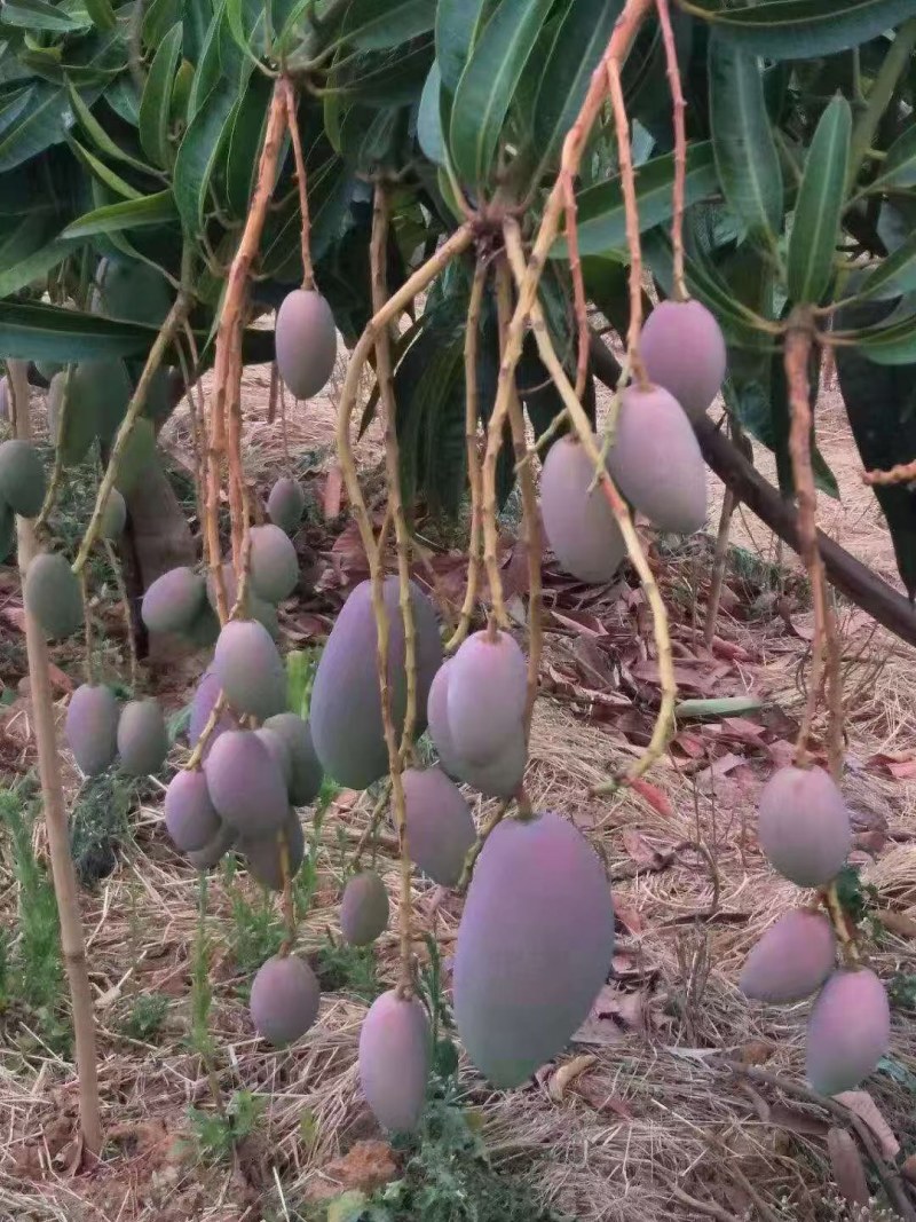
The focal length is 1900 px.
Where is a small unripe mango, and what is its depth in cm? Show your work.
Position in the image: (804, 825)
Edges: (792, 767), (816, 887)
Span in pixels = sqrt((816 - 792)^2 + (887 - 767)^2) = 122 px
Real span: about 5.9 cm
Depth = focal length * real span / span in pixels = 1900 * 5.9 / 122 = 91.9 cm
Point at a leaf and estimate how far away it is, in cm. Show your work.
Position in the image: (820, 205)
Edges: (805, 304), (839, 97)
Span in pixels = sqrt((839 - 805)^2 + (304 - 97)^2) = 210 px
Real span: about 11.0 cm
Depth = focal length * real span / span in pixels = 1900 * 11.0 / 210 = 99.5 cm
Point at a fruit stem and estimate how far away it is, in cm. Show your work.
Position in the image: (405, 573)
Edges: (381, 182), (405, 995)
Span in pixels = sqrt((405 - 381)^2 + (995 - 182)^2) = 813 px
Real span: about 43.8 cm
Depth = focal length * real span / span in pixels = 1900 * 43.8 / 813 = 102.4 cm
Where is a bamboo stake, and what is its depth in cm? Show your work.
Position in the image: (57, 825)
Edges: (15, 361), (94, 1149)
Span in pixels = sqrt((94 - 15)^2 + (1149 - 361)^2) = 792 px
Real span: about 86.5 cm
Depth = focal length * real span / span in pixels = 1900 * 86.5 / 792 = 207.5 cm
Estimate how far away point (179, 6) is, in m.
1.269
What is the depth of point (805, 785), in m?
0.923
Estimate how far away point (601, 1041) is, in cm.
254.7
